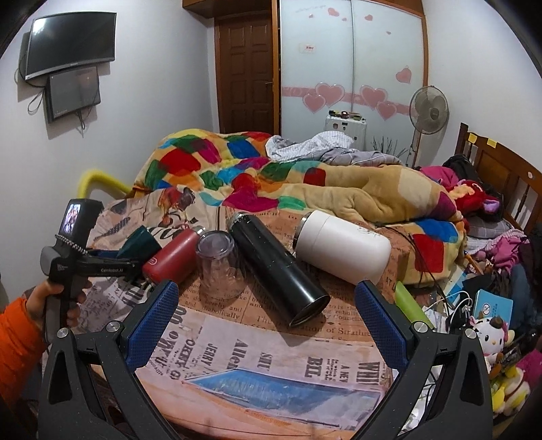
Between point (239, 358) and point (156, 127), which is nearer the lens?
Point (239, 358)

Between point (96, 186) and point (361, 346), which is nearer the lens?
Point (361, 346)

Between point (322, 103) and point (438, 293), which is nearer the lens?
Point (438, 293)

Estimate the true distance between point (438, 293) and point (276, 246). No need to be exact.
527 mm

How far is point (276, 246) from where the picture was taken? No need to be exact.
288 mm

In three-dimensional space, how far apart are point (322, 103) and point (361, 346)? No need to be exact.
2058 mm

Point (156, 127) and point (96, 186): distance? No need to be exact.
840 mm

